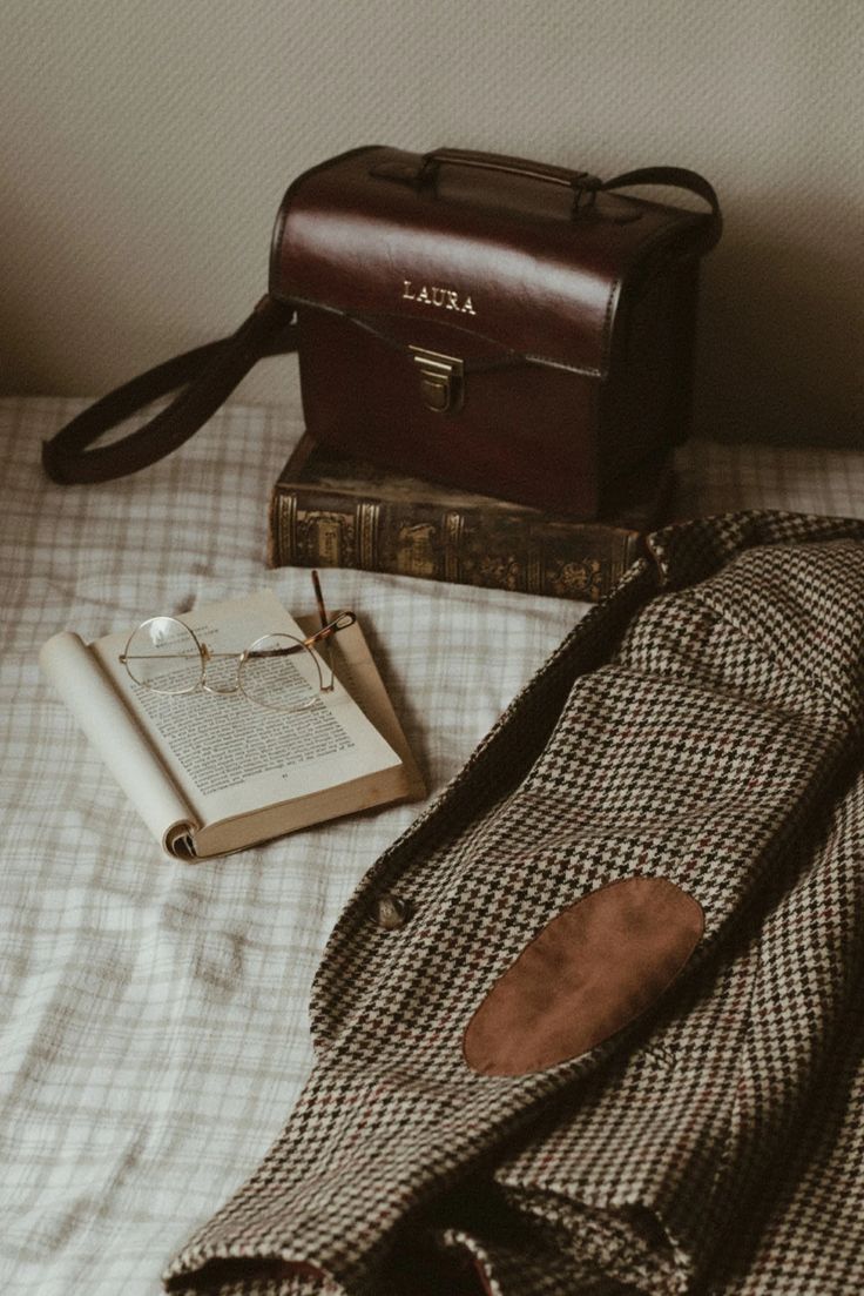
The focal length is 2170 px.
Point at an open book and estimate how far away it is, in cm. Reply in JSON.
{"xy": [237, 737], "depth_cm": 124.6}
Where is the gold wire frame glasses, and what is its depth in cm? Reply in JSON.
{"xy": [251, 669], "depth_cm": 129.4}
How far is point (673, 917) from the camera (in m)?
1.07
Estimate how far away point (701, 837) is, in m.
1.09
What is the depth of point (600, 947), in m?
1.07
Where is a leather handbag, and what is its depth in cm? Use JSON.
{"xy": [458, 328], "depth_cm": 134.4}
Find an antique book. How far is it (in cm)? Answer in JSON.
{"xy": [453, 526], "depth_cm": 138.2}
